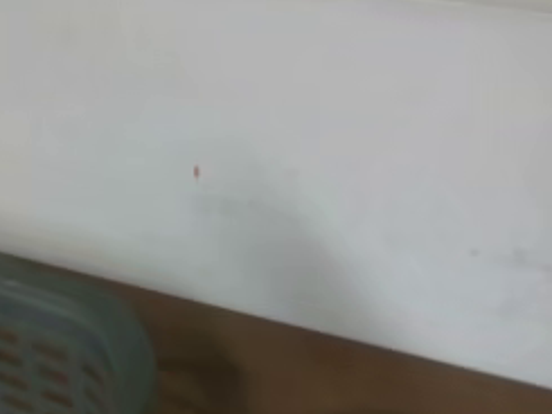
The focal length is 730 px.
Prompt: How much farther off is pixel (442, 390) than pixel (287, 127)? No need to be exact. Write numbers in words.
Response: ten centimetres

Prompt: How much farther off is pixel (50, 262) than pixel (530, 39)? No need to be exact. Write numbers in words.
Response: twenty-eight centimetres

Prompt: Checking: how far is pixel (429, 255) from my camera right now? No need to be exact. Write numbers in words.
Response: sixty-five centimetres

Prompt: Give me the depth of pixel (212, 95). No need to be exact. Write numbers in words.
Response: sixty centimetres

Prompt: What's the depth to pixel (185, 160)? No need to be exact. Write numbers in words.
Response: sixty-five centimetres

